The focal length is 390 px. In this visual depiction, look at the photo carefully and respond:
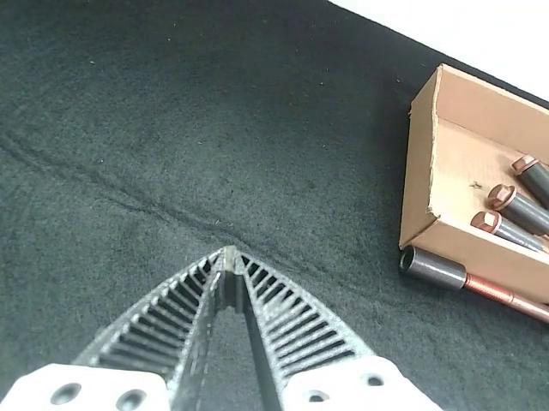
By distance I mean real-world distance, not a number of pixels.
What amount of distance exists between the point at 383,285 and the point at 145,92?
181 mm

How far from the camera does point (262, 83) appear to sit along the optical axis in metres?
0.272

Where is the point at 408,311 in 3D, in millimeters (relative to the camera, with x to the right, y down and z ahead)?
(71, 55, 205)

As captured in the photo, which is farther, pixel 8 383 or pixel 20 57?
pixel 20 57

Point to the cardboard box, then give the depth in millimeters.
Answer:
(455, 168), 277 millimeters

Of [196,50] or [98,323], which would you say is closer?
[98,323]

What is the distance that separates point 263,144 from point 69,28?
0.148 metres

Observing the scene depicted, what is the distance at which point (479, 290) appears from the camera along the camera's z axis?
0.219 metres

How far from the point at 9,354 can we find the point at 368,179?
0.206 metres

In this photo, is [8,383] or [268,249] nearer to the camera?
[8,383]

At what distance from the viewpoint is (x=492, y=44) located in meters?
0.389

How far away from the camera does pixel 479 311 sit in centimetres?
21.6

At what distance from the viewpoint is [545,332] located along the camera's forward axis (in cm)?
21.9

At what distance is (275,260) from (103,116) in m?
0.129

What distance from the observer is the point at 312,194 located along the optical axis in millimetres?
231

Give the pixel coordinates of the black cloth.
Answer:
(171, 128)

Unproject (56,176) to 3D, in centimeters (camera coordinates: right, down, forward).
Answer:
(-10.9, -1.5, 19.5)

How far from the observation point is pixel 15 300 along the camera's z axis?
16.1 cm

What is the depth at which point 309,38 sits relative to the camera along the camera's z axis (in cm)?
31.4
